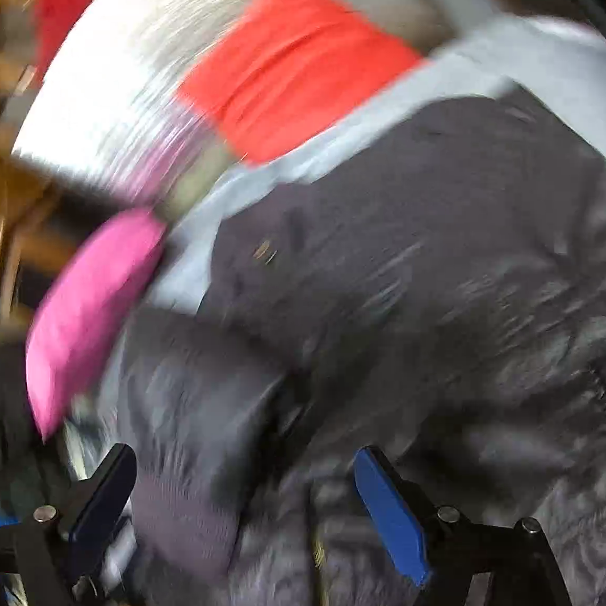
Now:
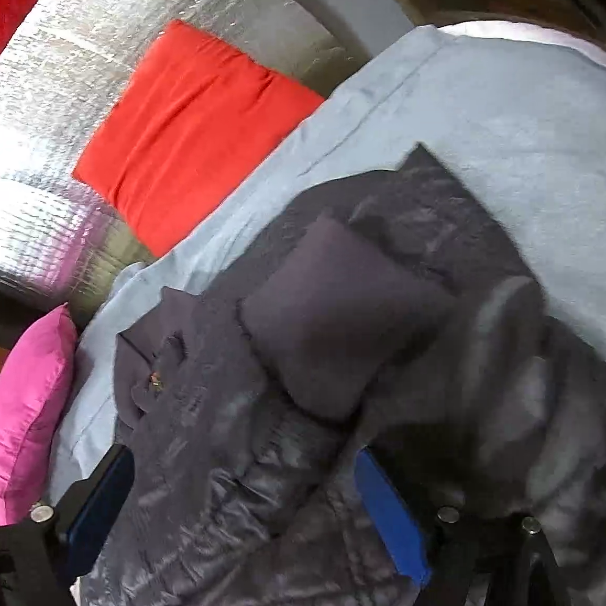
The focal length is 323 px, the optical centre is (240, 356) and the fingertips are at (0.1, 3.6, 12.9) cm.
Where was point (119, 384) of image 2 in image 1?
[216, 265]
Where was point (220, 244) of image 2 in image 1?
[337, 150]
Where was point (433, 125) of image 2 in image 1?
[525, 79]
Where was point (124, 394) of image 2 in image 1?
[220, 273]
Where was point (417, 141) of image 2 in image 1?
[513, 87]
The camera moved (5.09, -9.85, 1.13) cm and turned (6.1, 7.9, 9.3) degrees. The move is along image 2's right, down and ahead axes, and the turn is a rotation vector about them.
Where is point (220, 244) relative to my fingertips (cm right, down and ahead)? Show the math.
Same point in image 1: (337, 150)
Lens distortion: too large to triangulate
Depth ≈ 33.4 cm
Right of the camera ≈ -2.1 cm
Down from the camera ≈ -12.1 cm
Offset = (right, down, depth) − fingertips = (-2.1, -12.1, 33.4) − (0.1, 3.6, 12.9) = (-2.2, -15.7, 20.5) cm
Between the fingers? no
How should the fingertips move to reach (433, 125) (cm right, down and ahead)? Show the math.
Same point in image 1: (525, 79)
Lens distortion: too large to triangulate
Depth ≈ 16.5 cm
Right of the camera ≈ 14.7 cm
Down from the camera ≈ -17.7 cm
Offset = (right, down, depth) − fingertips = (14.7, -17.7, 16.5) − (0.1, 3.6, 12.9) = (14.6, -21.3, 3.6) cm
Between the fingers? no
